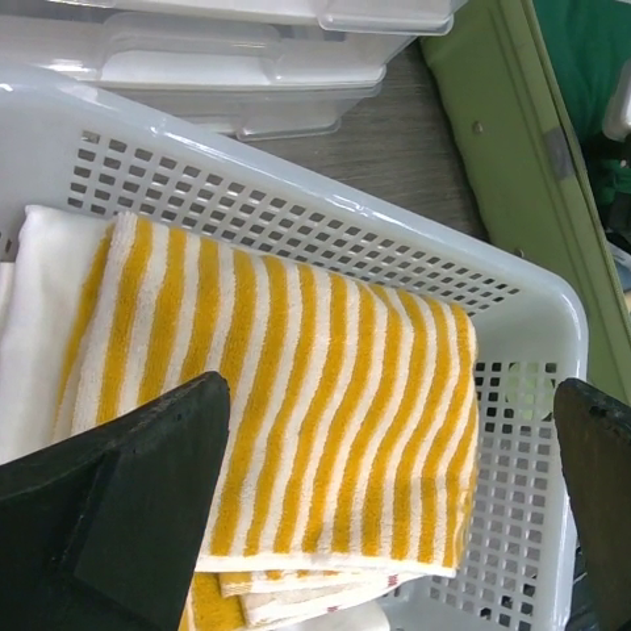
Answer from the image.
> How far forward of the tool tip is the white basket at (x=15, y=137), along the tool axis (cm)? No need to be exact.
12 centimetres
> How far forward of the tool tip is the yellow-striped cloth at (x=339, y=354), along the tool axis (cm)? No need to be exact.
8 centimetres
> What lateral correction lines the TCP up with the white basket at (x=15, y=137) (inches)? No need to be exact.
6 inches to the left
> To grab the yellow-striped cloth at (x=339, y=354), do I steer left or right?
left
